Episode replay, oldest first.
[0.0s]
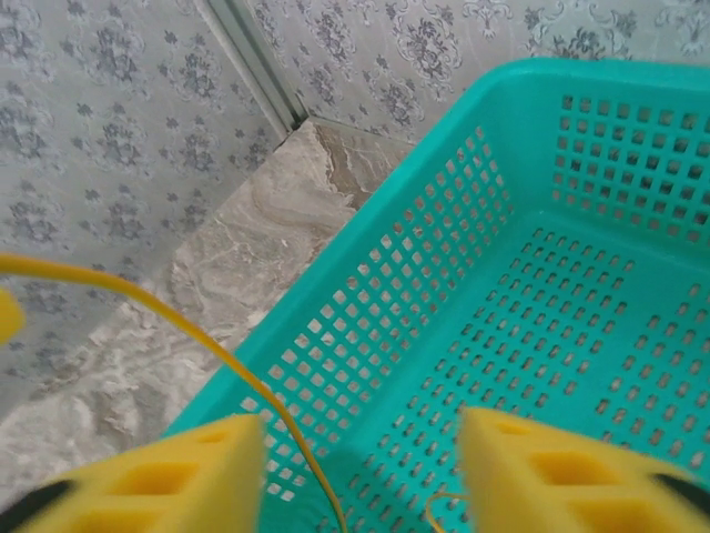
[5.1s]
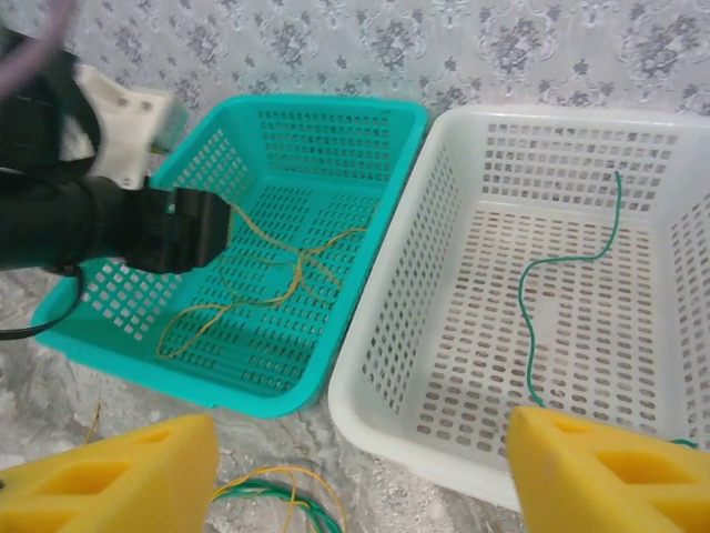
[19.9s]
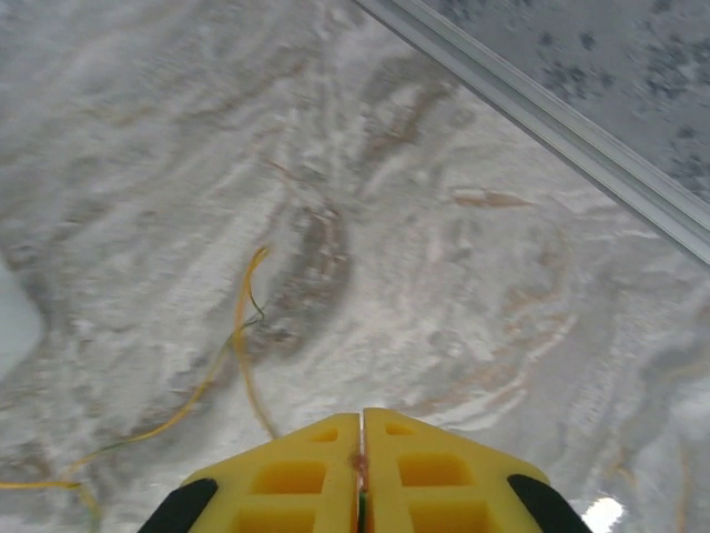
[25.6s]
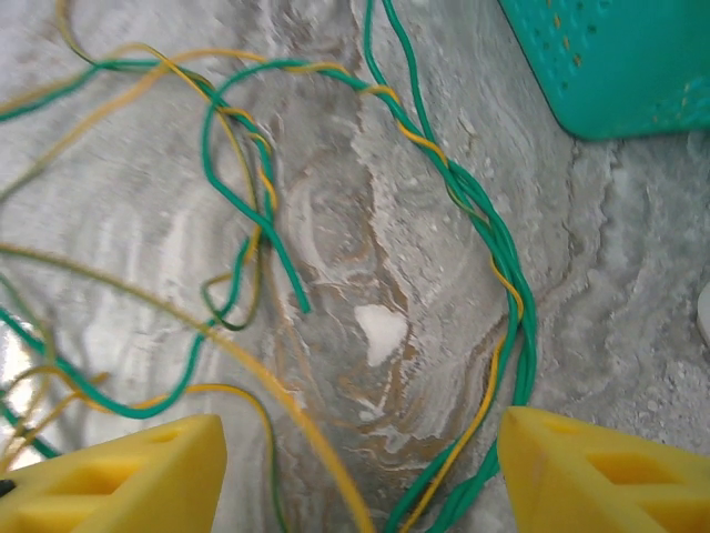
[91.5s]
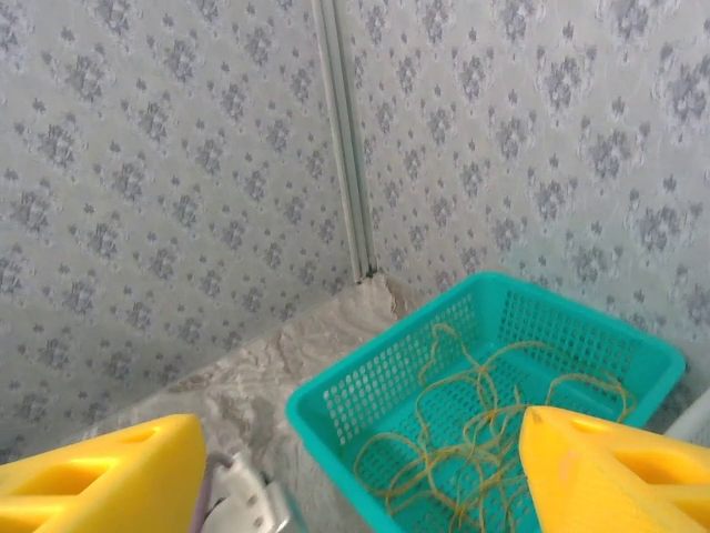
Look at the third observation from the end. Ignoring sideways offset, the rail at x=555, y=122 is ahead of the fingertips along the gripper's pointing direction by twenty-six centimetres.
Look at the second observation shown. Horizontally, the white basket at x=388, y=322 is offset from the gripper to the right.
